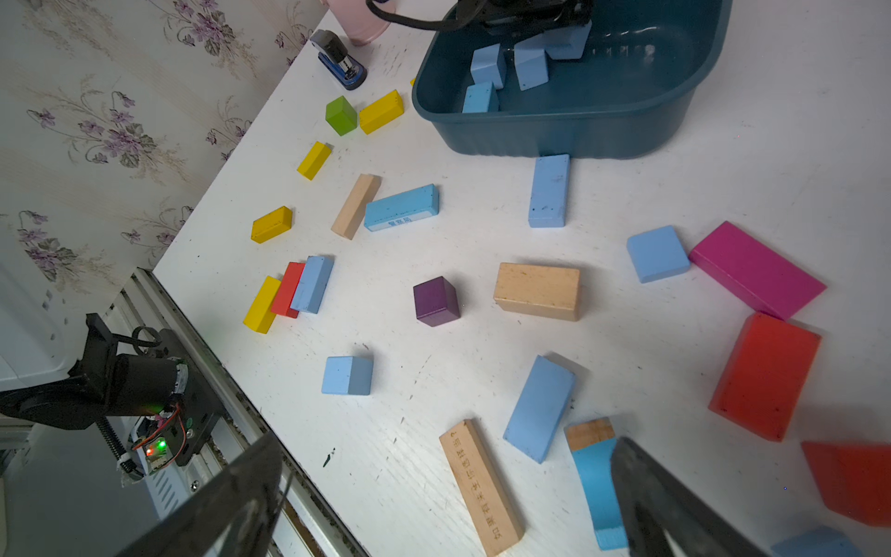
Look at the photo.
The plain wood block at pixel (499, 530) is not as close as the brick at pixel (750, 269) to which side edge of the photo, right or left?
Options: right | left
right
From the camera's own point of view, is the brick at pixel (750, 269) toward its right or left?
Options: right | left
right
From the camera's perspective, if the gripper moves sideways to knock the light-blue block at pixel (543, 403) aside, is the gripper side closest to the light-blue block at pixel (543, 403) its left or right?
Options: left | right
right
